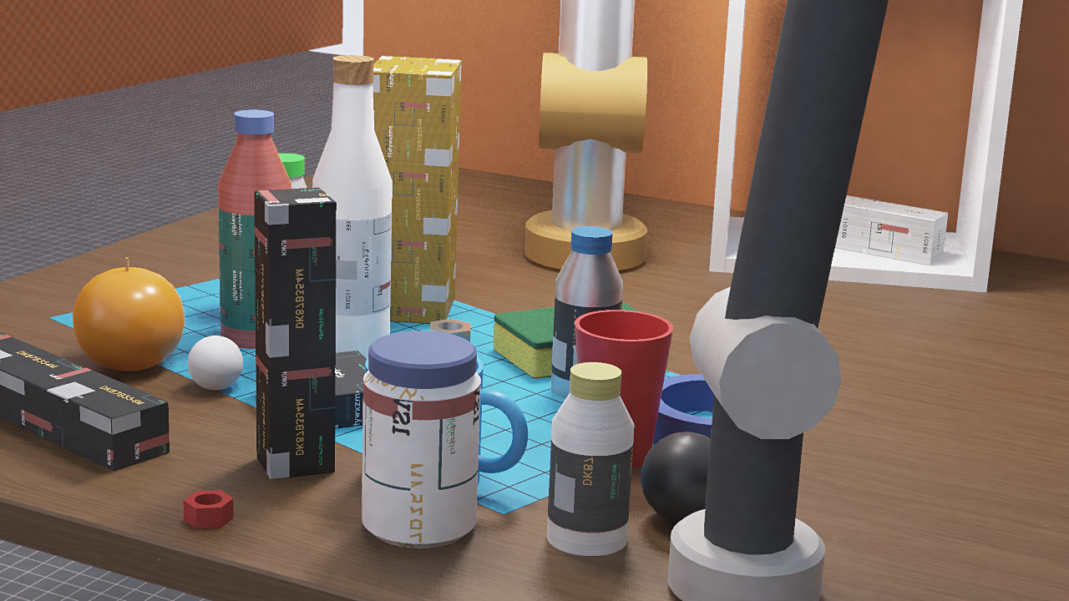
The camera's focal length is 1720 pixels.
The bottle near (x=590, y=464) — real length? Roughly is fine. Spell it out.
Eleven centimetres.
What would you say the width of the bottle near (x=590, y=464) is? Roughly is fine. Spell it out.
Five centimetres.
